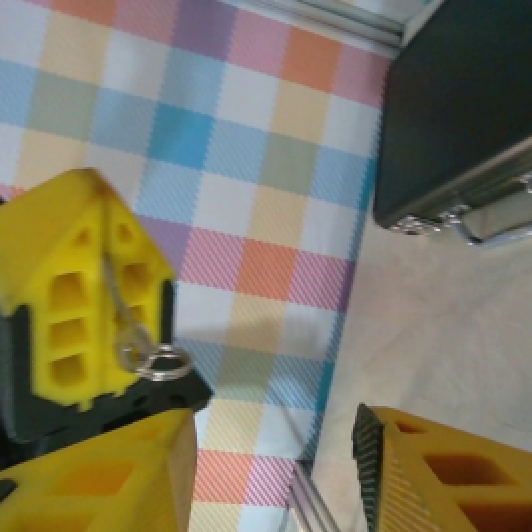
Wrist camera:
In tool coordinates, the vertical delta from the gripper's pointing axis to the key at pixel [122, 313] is 0.007 m up.
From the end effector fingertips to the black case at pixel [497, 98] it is 0.314 m.
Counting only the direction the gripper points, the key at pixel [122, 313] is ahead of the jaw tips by 0.036 m.
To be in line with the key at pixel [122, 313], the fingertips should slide 0.043 m left.
